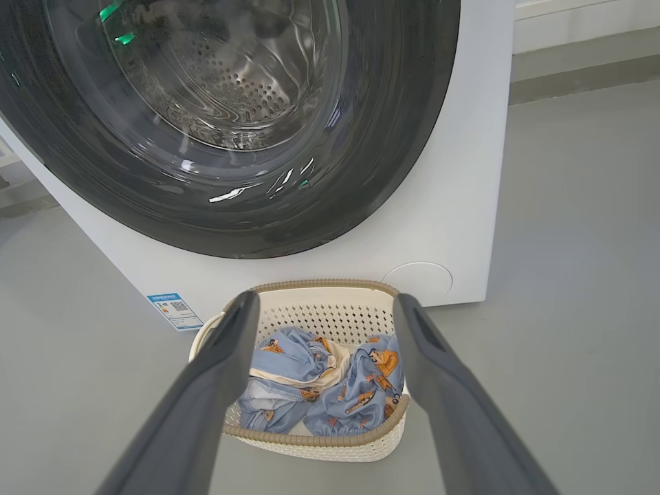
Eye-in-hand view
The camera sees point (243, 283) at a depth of 56.6 cm.
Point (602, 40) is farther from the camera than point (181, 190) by 71.0 cm.
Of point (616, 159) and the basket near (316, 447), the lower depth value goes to the basket near (316, 447).
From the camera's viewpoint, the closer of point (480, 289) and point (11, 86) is point (11, 86).
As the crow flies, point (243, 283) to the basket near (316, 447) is 28.3 cm.
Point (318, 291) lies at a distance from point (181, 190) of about 24.5 cm.
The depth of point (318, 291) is 53.6 cm.
